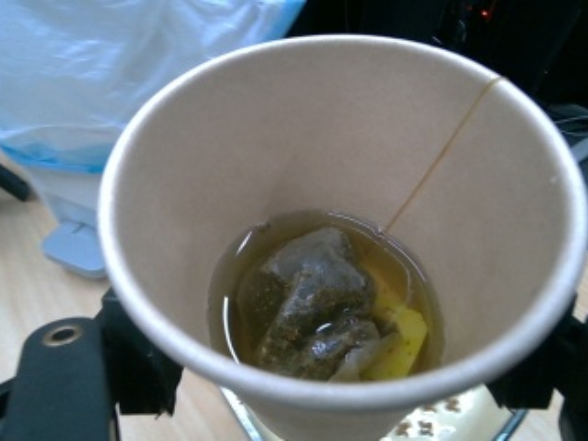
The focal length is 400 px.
what is distance of the spot at (13, 250) to the camera

36.1cm

what is distance of the paper cup located at (339, 166) to the camera

11.6cm

what is distance of the spot at (203, 41) to the camera

22.0cm

what is distance of the spot at (124, 175) to the camera

6.9cm

what is distance of the spot at (21, 226) to the camera

38.2cm

what is distance of the spot at (114, 186) to the camera

6.6cm

Tell me how far into the scene the spot at (107, 52) sits, measured from the camera.

20.0cm

